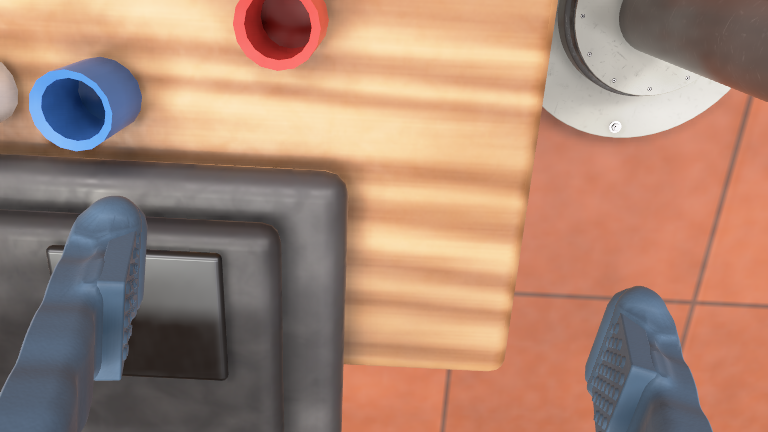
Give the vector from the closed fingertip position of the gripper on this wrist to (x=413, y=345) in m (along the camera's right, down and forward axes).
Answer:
(0.036, 0.128, 0.545)

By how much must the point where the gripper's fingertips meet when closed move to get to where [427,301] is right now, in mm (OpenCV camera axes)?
(50, 74, 522)

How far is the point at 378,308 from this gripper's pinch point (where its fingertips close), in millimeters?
533

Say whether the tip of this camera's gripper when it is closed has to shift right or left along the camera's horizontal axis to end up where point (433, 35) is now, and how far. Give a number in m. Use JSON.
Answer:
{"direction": "right", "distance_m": 0.048}

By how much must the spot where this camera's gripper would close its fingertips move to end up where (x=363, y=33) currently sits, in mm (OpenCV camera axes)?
(-17, -192, 412)

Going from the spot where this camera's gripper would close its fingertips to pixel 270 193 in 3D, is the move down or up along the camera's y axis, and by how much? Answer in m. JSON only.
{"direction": "up", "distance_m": 0.043}

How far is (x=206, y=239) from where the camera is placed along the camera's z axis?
575 millimetres

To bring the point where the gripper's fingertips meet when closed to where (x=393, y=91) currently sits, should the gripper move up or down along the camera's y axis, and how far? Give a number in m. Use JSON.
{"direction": "up", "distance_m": 0.142}

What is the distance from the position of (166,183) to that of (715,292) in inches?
56.81

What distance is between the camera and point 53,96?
56.4 centimetres

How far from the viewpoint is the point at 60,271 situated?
0.133 metres

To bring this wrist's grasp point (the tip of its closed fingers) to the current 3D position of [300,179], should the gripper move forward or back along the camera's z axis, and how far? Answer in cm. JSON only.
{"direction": "forward", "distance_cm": 42.7}

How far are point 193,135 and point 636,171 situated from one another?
1133mm

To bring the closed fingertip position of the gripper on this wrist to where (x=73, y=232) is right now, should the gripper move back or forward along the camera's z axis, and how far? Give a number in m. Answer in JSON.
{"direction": "back", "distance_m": 0.027}

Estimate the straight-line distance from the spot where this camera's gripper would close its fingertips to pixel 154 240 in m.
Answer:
0.451

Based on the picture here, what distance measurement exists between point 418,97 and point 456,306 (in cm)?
23.9

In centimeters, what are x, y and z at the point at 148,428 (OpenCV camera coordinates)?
(-24.7, 22.3, 65.8)

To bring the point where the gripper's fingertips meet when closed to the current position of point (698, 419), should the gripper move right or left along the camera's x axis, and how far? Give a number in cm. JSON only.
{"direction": "right", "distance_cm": 6.6}

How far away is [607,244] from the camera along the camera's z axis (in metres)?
1.526

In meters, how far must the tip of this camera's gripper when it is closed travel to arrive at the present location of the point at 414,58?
0.454
